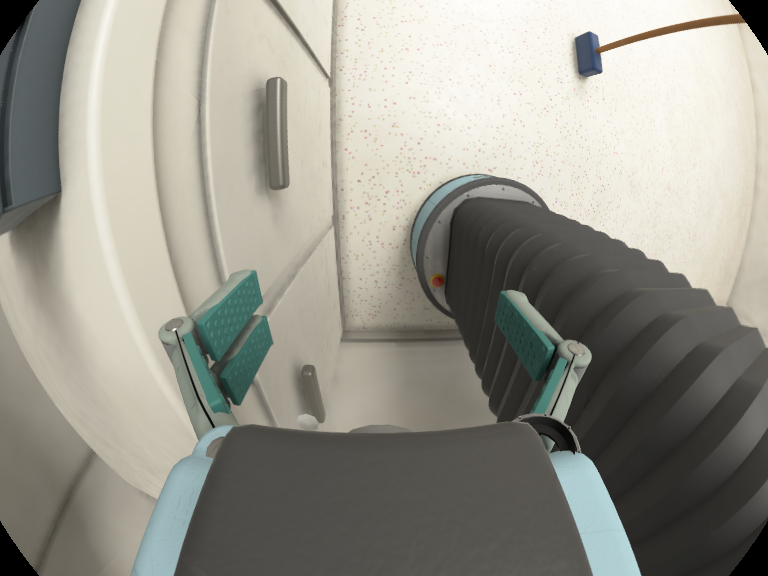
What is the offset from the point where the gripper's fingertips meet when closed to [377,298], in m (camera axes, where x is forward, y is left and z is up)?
(0.996, 0.026, -0.034)

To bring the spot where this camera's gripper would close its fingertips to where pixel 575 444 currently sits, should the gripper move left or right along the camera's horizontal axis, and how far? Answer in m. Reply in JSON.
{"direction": "right", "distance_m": 0.039}

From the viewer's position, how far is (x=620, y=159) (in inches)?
32.41

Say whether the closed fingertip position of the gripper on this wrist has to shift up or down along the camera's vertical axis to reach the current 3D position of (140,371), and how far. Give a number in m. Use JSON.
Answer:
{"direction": "down", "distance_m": 0.051}

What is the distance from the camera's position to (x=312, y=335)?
0.615m

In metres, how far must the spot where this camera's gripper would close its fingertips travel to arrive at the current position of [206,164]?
0.224

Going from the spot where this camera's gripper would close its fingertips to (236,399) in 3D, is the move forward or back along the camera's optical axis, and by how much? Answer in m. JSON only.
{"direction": "back", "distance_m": 0.036}

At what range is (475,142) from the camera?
0.852 metres

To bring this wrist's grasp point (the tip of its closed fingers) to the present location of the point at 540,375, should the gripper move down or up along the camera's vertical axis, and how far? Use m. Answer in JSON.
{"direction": "down", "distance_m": 0.025}

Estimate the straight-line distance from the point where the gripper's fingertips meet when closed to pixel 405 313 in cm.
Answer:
103.8

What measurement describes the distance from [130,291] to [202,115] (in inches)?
7.09

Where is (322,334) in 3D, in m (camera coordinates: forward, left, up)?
(0.722, 0.169, -0.127)

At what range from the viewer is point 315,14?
0.411 m

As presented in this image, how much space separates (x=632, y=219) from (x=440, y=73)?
1.174 m

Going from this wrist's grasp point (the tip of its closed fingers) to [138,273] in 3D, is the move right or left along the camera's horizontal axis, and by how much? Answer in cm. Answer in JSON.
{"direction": "left", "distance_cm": 15.6}

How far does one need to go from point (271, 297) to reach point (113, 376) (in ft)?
0.909

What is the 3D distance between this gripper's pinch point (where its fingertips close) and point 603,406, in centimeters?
22.2

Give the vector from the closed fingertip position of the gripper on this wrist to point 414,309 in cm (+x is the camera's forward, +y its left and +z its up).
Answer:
(102.1, -13.2, -8.2)

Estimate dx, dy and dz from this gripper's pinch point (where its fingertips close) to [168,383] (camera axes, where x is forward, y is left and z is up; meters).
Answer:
(0.013, 0.157, -0.060)

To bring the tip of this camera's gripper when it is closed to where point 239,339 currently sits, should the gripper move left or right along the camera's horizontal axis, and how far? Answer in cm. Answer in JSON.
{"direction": "left", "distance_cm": 6.6}
